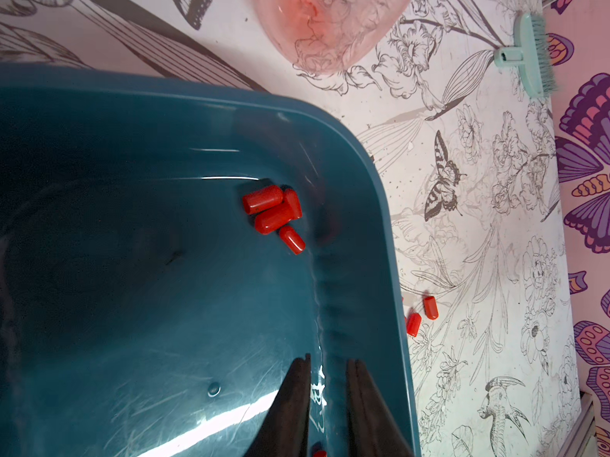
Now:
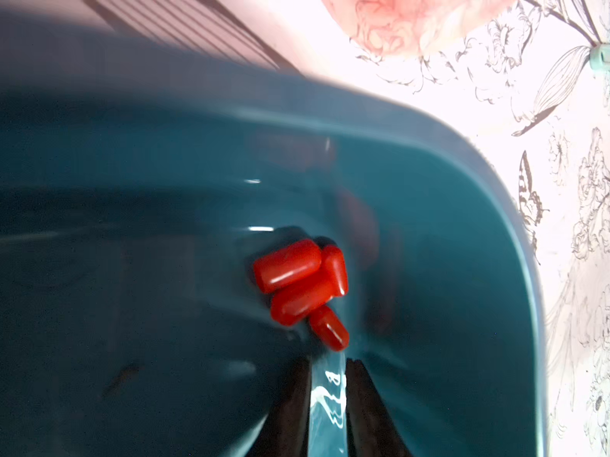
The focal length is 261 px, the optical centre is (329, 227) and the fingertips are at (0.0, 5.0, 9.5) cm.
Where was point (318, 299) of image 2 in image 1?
[282, 219]
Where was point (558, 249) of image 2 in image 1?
[479, 205]
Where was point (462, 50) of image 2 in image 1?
[377, 63]
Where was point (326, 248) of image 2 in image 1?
[286, 190]
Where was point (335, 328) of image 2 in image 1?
[295, 238]
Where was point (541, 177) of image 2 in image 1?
[456, 149]
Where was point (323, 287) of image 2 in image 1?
[285, 213]
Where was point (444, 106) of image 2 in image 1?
[365, 102]
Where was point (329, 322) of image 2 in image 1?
[291, 234]
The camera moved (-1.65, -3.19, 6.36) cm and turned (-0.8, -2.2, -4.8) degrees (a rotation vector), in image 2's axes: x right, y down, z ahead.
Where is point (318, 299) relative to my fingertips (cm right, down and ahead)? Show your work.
In image 1: (282, 219)
Lens distortion: small
With the camera's turn undone = (282, 219) rotated by (0.8, 2.2, 4.8) degrees = (293, 212)
Shift in y = 212 - 299 = -87 px
Pixels from centre = 212 - 227 = -15 px
Depth = (focal length * move down - pixels from centre * move ahead) / shift = (261 * (-3.19) - (-15) * 6.36) / (-87) = (-832.59 - (-95.4)) / (-87) = -737.19 / (-87) = 8.5 cm
Right of the camera = (x - centre x) * depth / focal length = (318 - 329) * 8.5 / 261 = -0.4 cm
Down from the camera = (y - centre y) * depth / focal length = (299 - 227) * 8.5 / 261 = 2.3 cm
Offset = (right, down, depth) - fingertips = (-0.4, 2.3, 8.5) - (0.0, 5.0, 9.5) = (-0.4, -2.7, -1.0) cm
Between the fingers? no
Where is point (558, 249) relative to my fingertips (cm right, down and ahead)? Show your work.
In image 1: (479, 205)
Lens distortion: small
With the camera's turn undone = (479, 205) rotated by (0.8, 2.2, 4.8) degrees = (494, 214)
Shift in x = 494 - 558 = -64 px
Pixels from centre = 494 - 329 = 165 px
Depth = (focal length * move right - pixels from centre * move ahead) / shift = (261 * (-1.65) - 165 * 6.36) / (-64) = (-430.65 - 1049.4) / (-64) = -1480.05 / (-64) = 23.1 cm
Right of the camera ≈ 20.5 cm
Down from the camera ≈ 1.9 cm
Offset = (right, down, depth) - fingertips = (20.5, 1.9, 23.1) - (0.0, 5.0, 9.5) = (20.5, -3.1, 13.6) cm
Between the fingers? no
